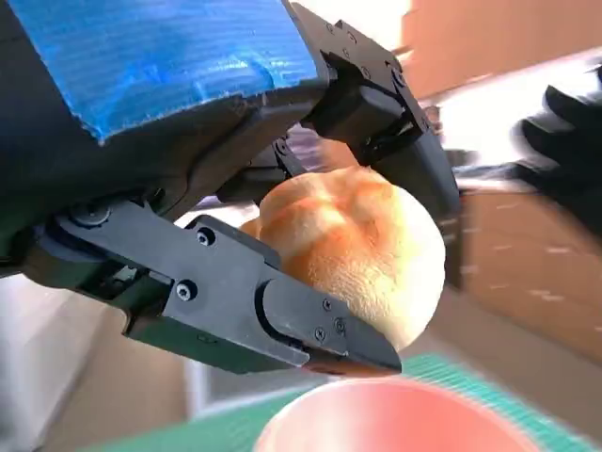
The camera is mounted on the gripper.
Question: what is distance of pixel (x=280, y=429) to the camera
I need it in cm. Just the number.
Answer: 27.6

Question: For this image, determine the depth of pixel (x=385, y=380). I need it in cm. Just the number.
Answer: 34.0

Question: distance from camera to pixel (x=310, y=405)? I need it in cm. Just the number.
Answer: 31.3

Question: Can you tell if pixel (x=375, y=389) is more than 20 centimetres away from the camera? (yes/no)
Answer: yes

